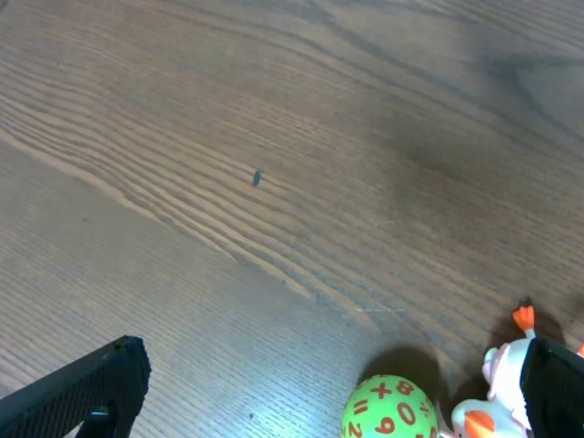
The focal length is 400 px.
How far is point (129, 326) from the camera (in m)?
0.343
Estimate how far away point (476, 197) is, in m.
0.329
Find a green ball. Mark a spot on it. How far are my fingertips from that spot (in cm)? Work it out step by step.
Where the fingertips would meet: pixel (323, 359), depth: about 9.5 cm
Green ball: pixel (388, 409), depth: about 25.2 cm
Forward = object depth - fingertip depth = 25.2 - 9.5 = 15.7 cm
Right of the fingertips: about 4.0 cm
Down from the fingertips: about 8.8 cm
Straight-line distance = sqrt(forward^2 + right^2 + down^2) = sqrt(15.7^2 + 4.0^2 + 8.8^2) = 18.4 cm
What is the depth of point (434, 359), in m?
0.307
